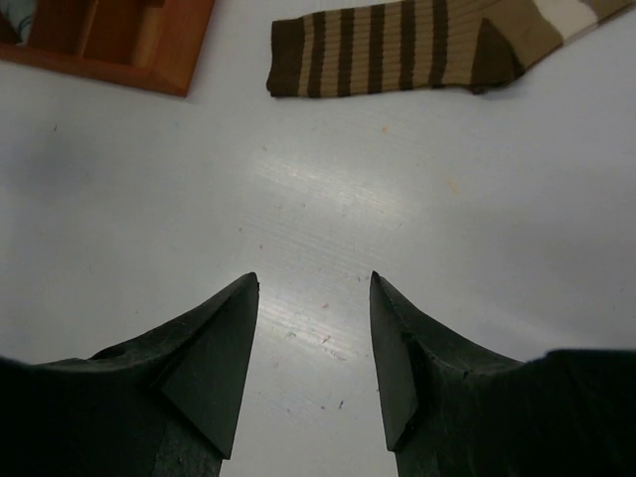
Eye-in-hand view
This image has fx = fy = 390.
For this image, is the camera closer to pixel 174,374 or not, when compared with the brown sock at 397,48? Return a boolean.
true
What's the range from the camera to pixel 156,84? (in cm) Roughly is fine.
37 cm
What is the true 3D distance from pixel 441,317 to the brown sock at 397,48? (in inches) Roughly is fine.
8 in
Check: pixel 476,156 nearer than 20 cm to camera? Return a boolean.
false
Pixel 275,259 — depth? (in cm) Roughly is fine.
34 cm
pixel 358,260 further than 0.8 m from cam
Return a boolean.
false
